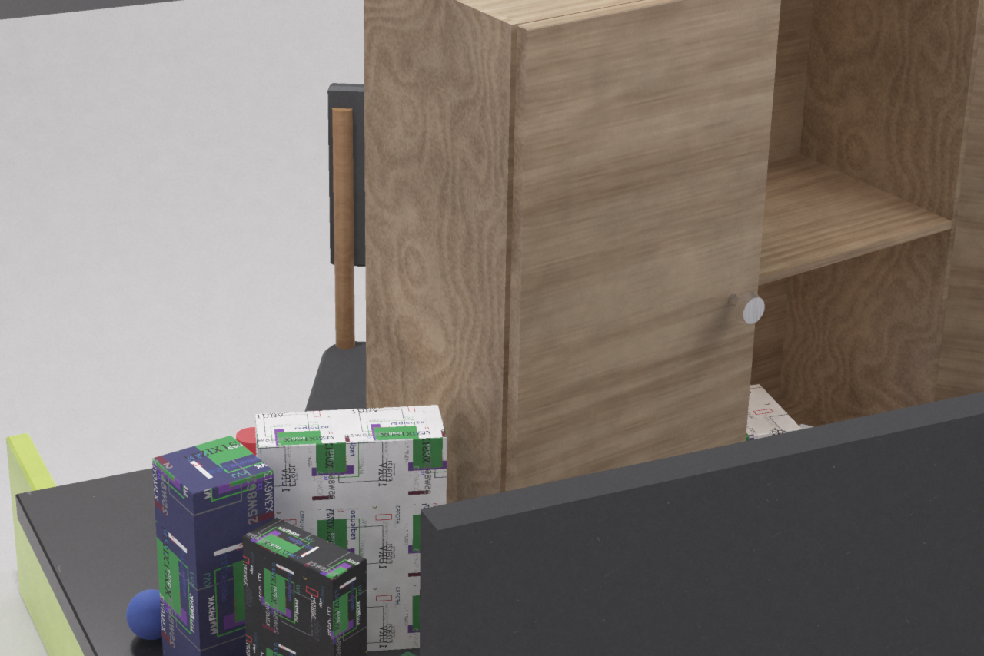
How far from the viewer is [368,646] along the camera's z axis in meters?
1.81

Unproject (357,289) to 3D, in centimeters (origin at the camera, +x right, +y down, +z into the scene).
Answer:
(-27.4, -7.8, 434.6)

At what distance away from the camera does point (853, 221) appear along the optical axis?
1.97 m

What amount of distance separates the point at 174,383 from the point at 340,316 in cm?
100.3

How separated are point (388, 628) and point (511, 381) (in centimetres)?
25.3

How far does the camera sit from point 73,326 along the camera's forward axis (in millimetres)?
4163

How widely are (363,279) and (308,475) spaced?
105.36 inches

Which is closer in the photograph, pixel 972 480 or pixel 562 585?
pixel 562 585

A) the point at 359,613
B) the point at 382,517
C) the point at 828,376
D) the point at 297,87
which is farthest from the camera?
the point at 297,87

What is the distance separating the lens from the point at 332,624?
162.3cm

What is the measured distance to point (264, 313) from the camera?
4.24 m

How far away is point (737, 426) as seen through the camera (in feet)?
6.17

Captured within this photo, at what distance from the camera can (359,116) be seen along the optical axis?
291.1 cm

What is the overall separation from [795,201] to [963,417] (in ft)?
3.18

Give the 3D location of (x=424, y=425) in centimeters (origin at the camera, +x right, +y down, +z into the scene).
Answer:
(-5.5, 8.0, 175.2)

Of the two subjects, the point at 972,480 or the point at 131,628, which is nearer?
the point at 972,480

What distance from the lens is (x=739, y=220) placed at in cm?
178.6
